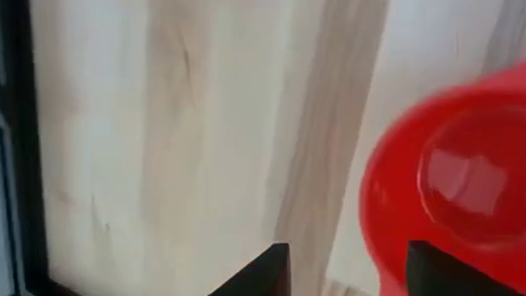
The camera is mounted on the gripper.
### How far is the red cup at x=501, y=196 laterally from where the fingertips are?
right: 7.0 cm

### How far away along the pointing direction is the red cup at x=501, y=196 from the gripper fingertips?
about 6.8 cm

